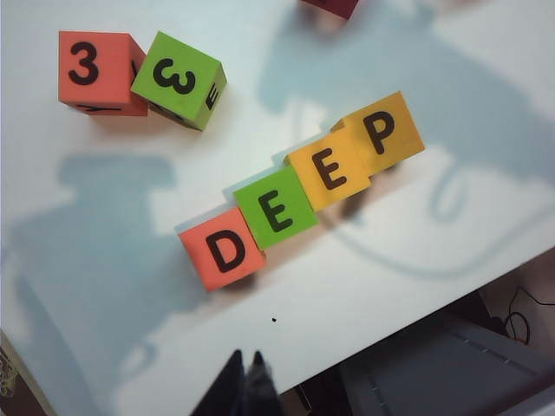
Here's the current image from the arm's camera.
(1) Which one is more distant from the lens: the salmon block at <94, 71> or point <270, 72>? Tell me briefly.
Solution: It would be point <270, 72>.
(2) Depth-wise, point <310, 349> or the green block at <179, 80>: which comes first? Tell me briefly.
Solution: The green block at <179, 80> is closest.
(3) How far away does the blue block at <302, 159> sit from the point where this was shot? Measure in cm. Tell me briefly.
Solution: No blue block in view, so I can't say.
